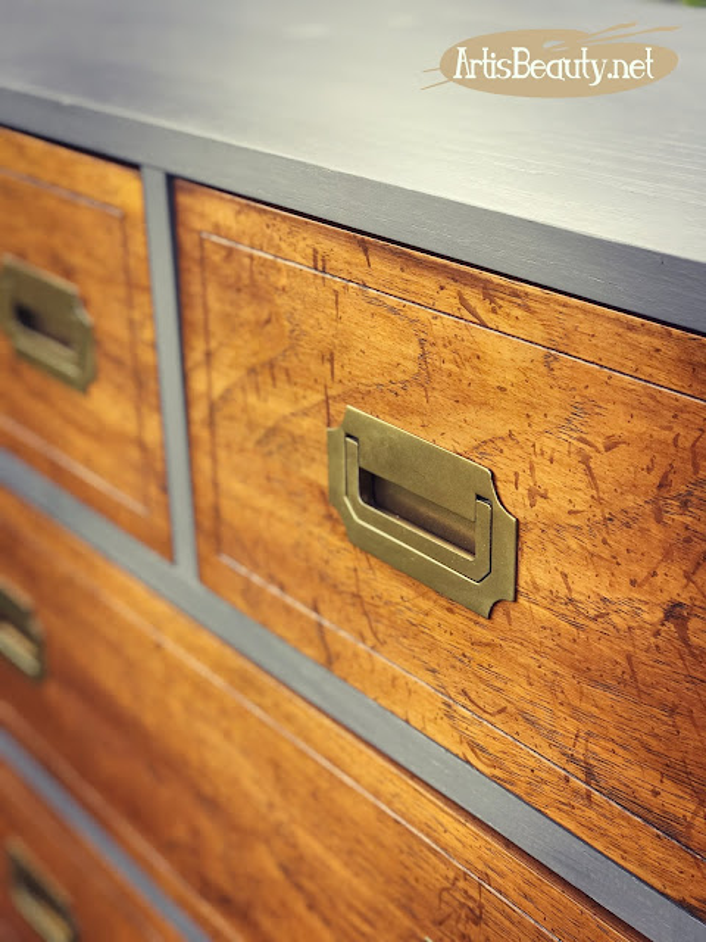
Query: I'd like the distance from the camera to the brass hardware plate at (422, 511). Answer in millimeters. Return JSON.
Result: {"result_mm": 592}
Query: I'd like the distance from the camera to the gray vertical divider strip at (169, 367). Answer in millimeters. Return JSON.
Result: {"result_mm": 679}
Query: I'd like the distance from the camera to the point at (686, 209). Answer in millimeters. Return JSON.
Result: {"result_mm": 497}
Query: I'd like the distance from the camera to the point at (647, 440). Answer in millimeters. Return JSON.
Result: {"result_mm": 498}
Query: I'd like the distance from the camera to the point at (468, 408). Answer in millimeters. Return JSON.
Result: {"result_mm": 543}
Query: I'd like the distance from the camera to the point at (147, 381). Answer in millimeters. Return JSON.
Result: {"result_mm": 702}
